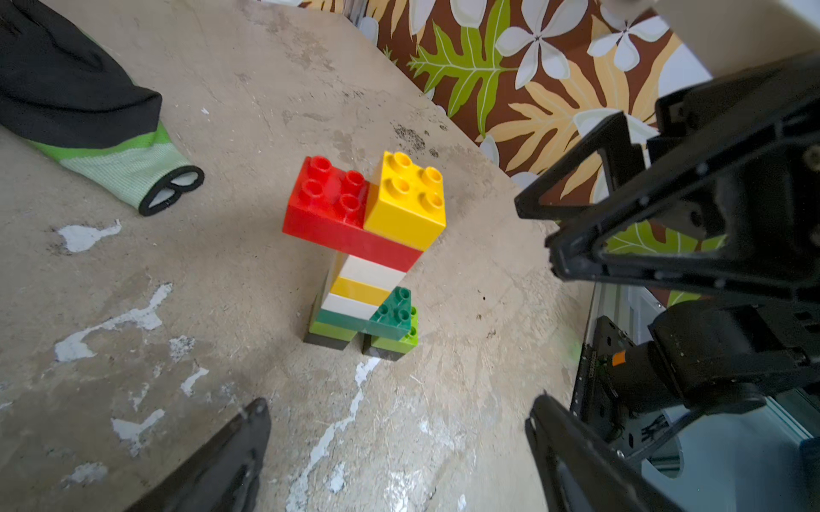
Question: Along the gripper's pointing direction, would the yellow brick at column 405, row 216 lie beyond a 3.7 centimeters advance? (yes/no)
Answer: yes

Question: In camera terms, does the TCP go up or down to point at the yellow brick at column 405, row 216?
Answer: To face the yellow brick at column 405, row 216 head-on, the arm should shift in its camera frame up.

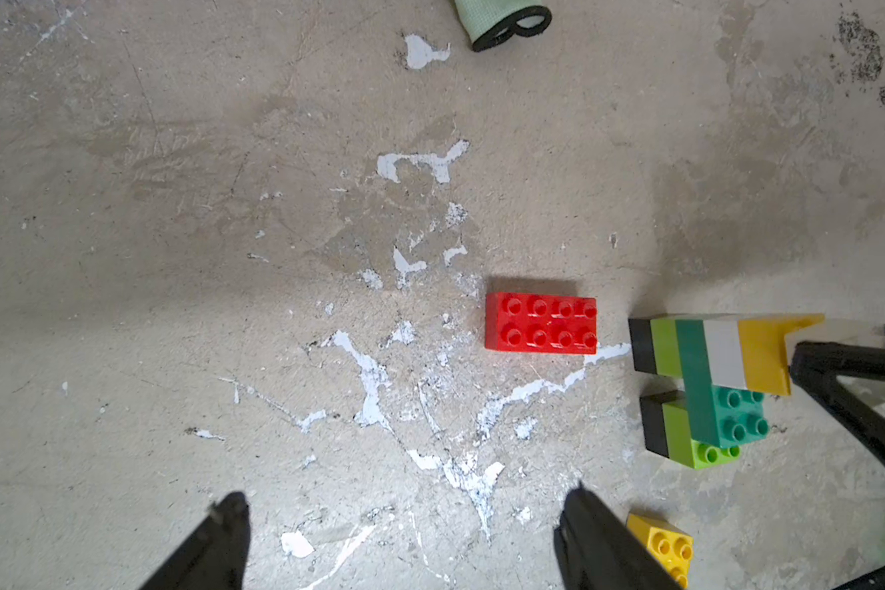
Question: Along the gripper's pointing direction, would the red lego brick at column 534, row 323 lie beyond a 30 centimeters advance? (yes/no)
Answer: no

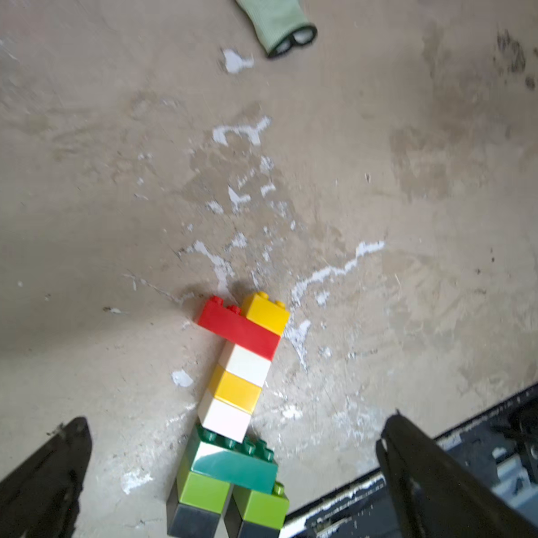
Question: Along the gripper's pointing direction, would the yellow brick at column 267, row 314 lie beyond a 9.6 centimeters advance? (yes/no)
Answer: yes

